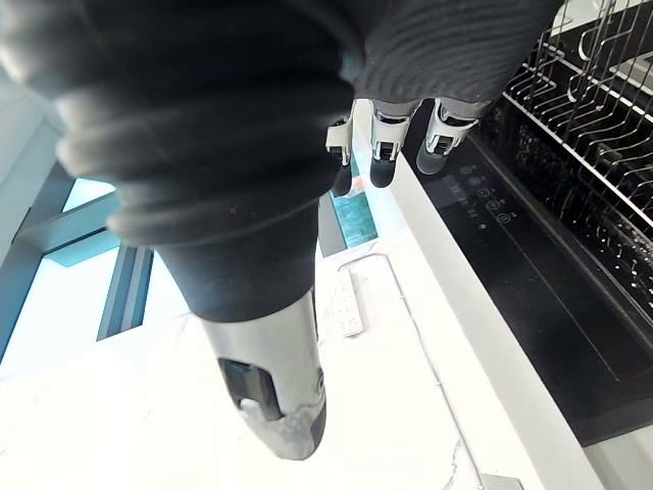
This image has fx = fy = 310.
nearest to cam (the point at [531, 268]|the point at [211, 273]): The point at [211, 273]
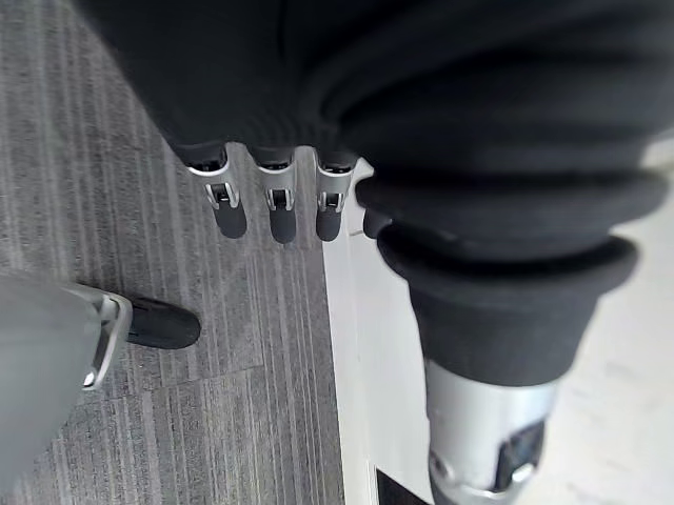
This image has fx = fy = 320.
nearest to cam (the point at [357, 154]|the point at [132, 195]): The point at [357, 154]
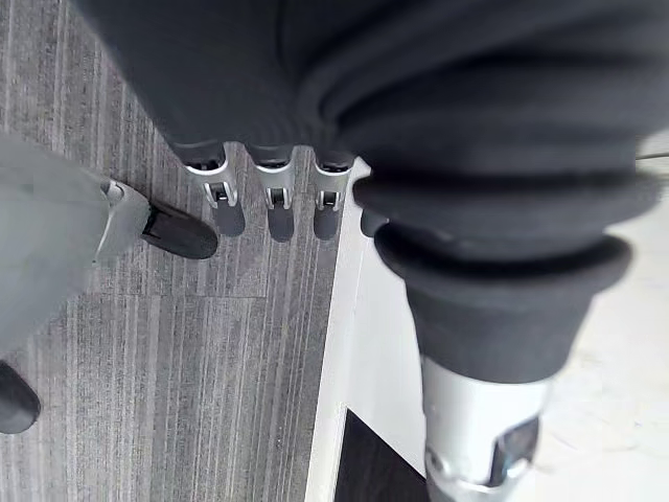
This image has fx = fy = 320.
nearest to cam (the point at [498, 419]|the point at [593, 477]): The point at [498, 419]
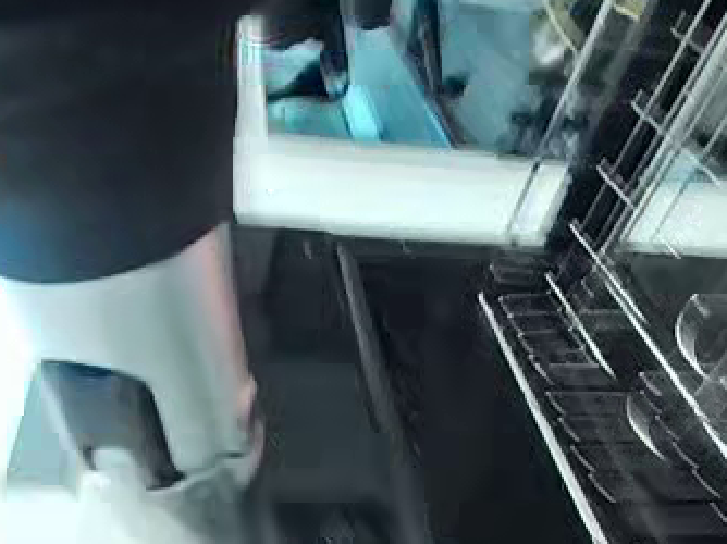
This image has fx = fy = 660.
nearest to cam (the point at [140, 353]|the point at [725, 501]): The point at [140, 353]
